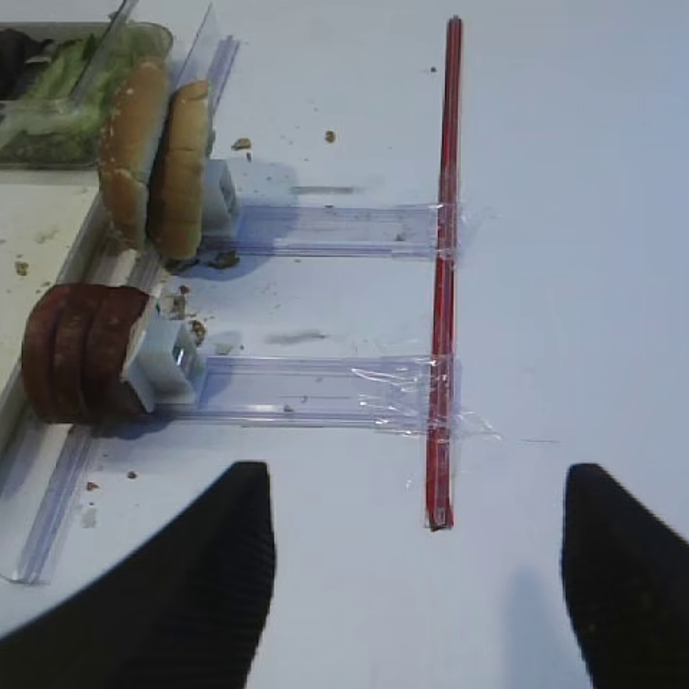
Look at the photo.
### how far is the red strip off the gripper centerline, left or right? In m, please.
0.013 m to the right

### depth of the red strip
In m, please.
0.357 m

